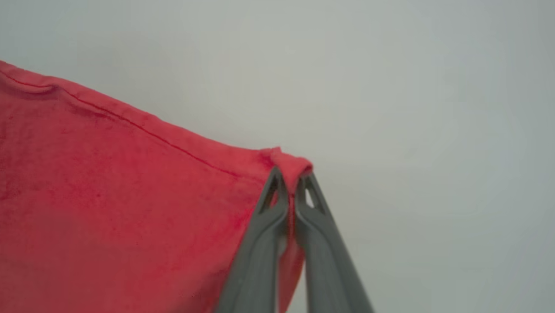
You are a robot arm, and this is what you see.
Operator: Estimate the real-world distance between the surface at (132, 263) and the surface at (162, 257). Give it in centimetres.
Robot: 2.4
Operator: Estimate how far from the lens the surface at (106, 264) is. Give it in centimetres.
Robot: 20.1
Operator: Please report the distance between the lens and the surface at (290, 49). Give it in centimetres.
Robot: 34.1
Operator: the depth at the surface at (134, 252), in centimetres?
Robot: 20.1
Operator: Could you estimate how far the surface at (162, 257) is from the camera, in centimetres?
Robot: 19.7
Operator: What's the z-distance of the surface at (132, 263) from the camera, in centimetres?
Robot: 19.9
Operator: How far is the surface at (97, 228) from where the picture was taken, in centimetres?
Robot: 20.8
